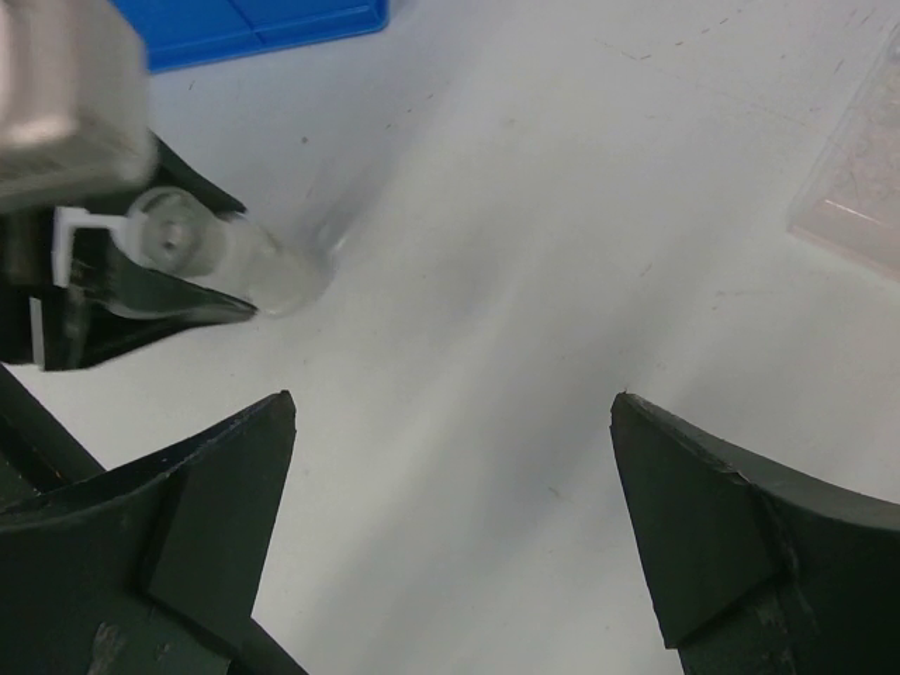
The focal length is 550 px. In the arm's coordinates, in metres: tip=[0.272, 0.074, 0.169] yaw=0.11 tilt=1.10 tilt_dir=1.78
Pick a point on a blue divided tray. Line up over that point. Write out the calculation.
Blue divided tray: pixel (183, 31)
Spot straight below the gripper: (512, 428)
Offset right in the image ≈ -0.199 m
Offset up in the image ≈ 0.250 m
Image right, in the arm's axes = (cos(yaw), sin(yaw)) = (cos(0.11), sin(0.11)) = (0.994, 0.110)
Image up, in the arm's axes = (-sin(yaw), cos(yaw)) = (-0.110, 0.994)
Move = offset right × image right + offset up × image up = -0.199 × (0.994, 0.110) + 0.250 × (-0.110, 0.994) = (-0.225, 0.227) m
Target = tip + move = (0.272, 0.074) + (-0.225, 0.227) = (0.047, 0.301) m
Distance to move = √((-0.225)² + 0.227²) = 0.320 m
Lined up already (within 0.02 m)? 0.320 ≥ 0.02, so no
